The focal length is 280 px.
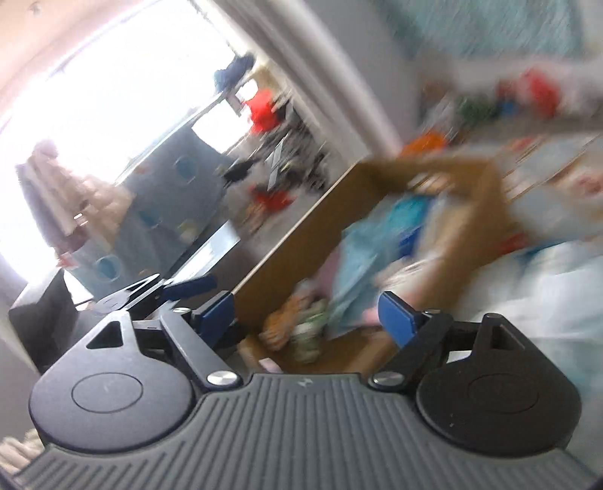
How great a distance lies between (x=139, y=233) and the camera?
2066 mm

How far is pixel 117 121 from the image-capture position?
6.602 ft

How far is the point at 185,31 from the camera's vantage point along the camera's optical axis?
209.6 centimetres

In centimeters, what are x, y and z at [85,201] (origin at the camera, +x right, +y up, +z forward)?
(-130.8, 17.3, 134.2)

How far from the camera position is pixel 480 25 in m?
1.027

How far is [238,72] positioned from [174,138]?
0.764 m

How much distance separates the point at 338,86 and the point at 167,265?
6.262 feet

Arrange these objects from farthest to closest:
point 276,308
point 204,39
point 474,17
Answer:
1. point 204,39
2. point 474,17
3. point 276,308

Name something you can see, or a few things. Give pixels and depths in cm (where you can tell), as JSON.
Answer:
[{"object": "orange-striped cloth roll", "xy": [280, 323], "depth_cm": 45.5}, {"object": "teal towel", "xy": [361, 256], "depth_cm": 43.5}, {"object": "cardboard box", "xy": [294, 248], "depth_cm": 52.4}, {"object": "bright window", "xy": [112, 94]}]

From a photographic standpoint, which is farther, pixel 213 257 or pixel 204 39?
pixel 204 39

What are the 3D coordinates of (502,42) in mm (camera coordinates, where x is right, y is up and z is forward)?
(1140, 1059, 1011)

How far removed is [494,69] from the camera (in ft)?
3.910

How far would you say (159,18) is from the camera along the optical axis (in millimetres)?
1924

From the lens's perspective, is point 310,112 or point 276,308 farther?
point 310,112

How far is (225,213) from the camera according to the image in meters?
2.434

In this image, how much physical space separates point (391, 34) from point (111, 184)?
2.234 meters

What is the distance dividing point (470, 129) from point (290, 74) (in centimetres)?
114.2

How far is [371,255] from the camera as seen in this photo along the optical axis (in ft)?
1.387
